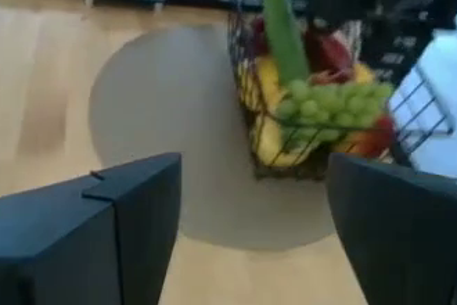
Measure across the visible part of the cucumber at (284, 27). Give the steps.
Real size ~ 4.1 cm
Edges: (264, 33), (296, 24)
Size in the image = sqrt((296 - 264)**2 + (33 - 24)**2) = 33 px
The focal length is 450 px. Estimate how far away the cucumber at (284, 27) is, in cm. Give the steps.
Depth = focal length * real size / size in the image = 450 * 4.1 / 33 = 55.9 cm
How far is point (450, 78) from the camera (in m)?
2.161
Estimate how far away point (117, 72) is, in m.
0.619
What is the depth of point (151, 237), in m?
0.079
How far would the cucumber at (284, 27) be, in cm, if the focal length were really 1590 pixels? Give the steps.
Depth = focal length * real size / size in the image = 1590 * 4.1 / 33 = 197.5 cm
